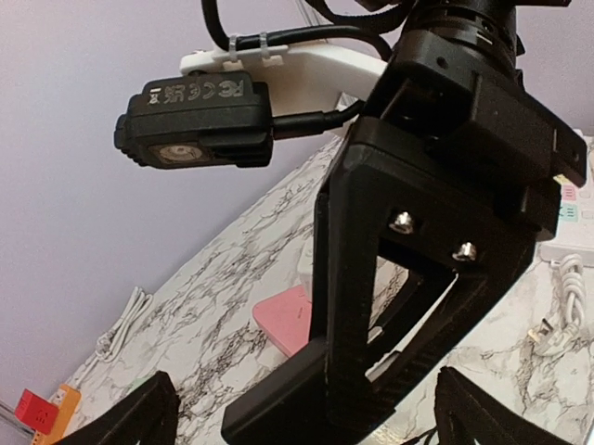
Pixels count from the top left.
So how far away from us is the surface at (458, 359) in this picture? 26.9 cm.
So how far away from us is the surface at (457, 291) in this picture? 8.1 cm.
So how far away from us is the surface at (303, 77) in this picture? 9.3 cm.
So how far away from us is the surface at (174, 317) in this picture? 51.3 cm.
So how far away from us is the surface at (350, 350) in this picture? 8.0 cm.
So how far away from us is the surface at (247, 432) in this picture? 8.2 cm.
